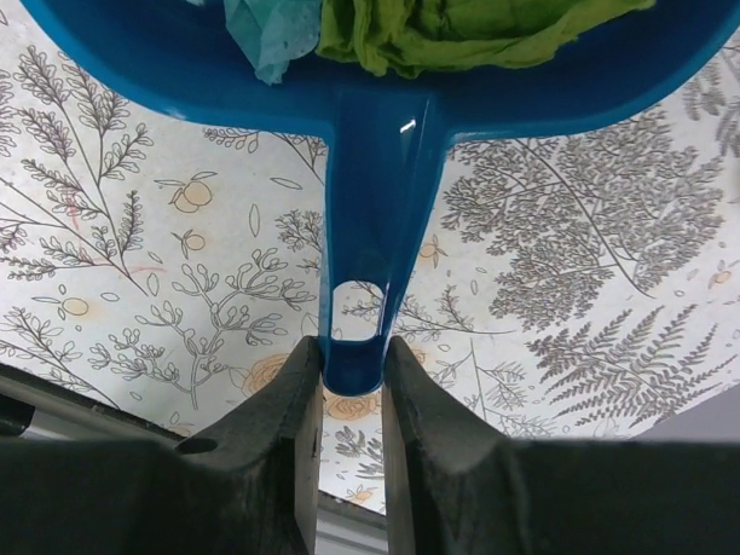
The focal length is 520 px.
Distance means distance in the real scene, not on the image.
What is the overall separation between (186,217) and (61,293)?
5.9 centimetres

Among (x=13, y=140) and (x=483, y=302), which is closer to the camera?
(x=13, y=140)

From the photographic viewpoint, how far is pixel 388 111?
0.299 feet

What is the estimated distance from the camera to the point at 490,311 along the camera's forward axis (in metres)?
0.24

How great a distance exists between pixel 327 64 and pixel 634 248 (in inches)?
7.49

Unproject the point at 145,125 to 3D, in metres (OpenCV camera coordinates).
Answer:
(-0.068, -0.046, 0.155)

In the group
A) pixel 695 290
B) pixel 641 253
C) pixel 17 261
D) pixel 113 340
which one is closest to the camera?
pixel 17 261

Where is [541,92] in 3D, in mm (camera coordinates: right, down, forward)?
(30, -33, 94)

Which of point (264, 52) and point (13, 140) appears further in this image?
point (13, 140)

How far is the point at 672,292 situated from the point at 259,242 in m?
0.20

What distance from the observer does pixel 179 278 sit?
0.20 m

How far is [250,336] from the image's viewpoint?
22.3 centimetres

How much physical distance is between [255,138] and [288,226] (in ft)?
0.12

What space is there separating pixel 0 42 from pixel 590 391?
31.2cm

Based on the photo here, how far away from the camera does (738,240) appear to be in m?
0.24

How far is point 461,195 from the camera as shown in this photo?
196 millimetres

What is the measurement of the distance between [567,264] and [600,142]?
59 mm

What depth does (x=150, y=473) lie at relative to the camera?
0.03m

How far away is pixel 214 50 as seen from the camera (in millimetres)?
89

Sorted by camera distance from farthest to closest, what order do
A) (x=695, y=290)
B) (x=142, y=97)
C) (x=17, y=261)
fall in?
(x=695, y=290), (x=17, y=261), (x=142, y=97)

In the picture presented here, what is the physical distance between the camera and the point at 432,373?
10.46 inches

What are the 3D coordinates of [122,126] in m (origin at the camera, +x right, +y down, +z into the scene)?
(-0.074, -0.045, 0.154)

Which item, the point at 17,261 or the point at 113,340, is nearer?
the point at 17,261
